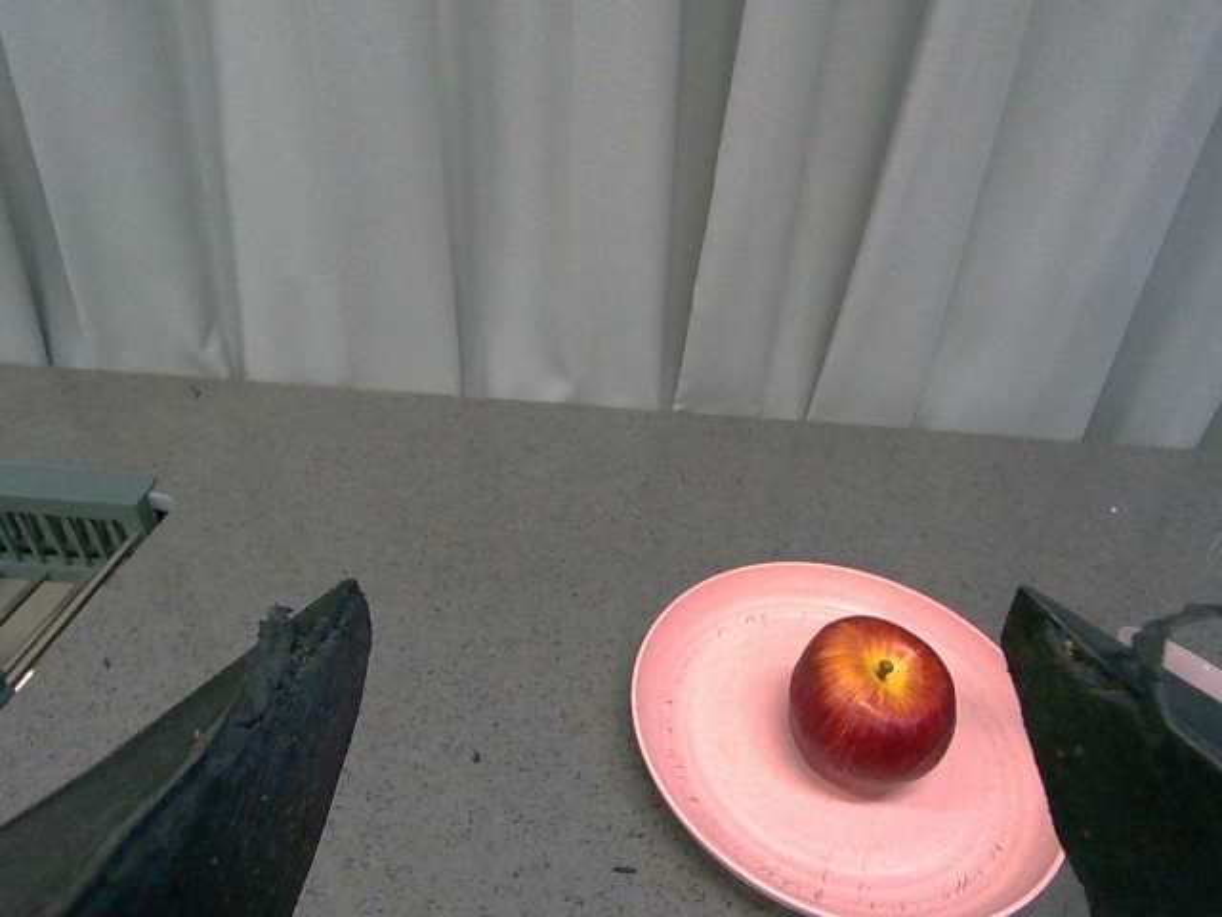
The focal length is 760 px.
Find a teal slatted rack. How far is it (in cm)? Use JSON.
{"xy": [69, 520], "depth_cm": 56.9}
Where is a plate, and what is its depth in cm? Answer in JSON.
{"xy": [961, 845], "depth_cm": 36.6}
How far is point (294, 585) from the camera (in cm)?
50.0
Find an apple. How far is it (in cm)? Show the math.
Location: (871, 688)
Edges: (834, 781), (908, 632)
Size in the image = √((908 − 834)² + (781 − 632)²) = 166 px
Real size ≈ 8.1 cm
Depth = focal length × real size / size in the image = 760 × 8.1 / 166 = 37.1 cm
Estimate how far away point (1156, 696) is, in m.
0.076
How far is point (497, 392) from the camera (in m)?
0.728
